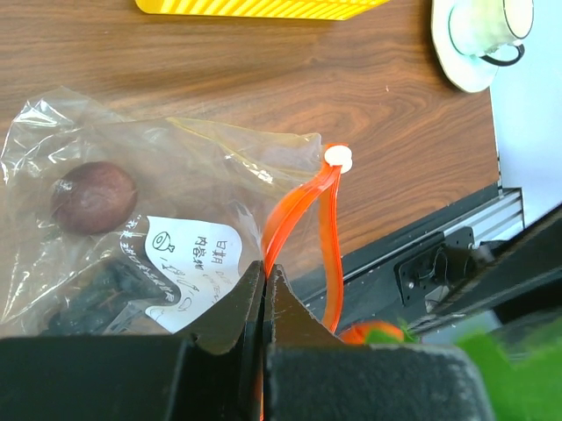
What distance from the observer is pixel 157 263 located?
1.051 ft

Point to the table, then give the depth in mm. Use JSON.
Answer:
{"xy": [219, 70], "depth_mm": 357}

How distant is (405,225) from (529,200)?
0.359 meters

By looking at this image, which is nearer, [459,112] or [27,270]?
[27,270]

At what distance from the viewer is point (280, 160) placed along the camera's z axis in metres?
0.401

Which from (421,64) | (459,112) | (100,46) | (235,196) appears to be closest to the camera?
(100,46)

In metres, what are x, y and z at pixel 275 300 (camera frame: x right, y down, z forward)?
(-0.003, 0.026, 0.102)

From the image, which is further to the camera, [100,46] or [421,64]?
[421,64]

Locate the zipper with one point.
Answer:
(294,210)

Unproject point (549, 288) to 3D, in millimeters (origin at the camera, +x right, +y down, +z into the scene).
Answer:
(134, 38, 173)

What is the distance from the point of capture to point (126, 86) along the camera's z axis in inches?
12.26

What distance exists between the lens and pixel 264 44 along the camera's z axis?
38.3 cm

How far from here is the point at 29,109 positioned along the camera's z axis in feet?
0.900

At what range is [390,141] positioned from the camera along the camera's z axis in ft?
1.633

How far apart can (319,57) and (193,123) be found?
18.6 cm

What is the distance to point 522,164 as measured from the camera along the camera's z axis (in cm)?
67.9

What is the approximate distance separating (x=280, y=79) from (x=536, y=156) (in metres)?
0.555

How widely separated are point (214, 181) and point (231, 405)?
31.5 cm

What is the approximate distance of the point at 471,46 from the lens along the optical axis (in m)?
0.540
